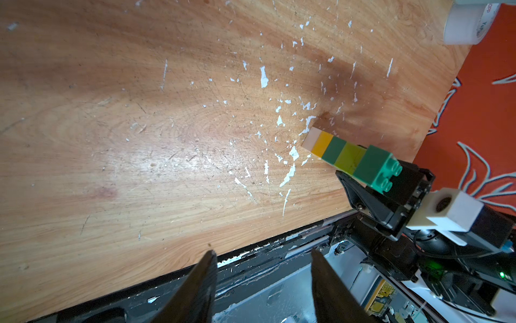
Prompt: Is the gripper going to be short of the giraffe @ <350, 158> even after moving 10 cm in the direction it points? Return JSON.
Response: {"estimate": true}

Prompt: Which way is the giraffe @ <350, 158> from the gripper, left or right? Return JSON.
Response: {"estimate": "right"}

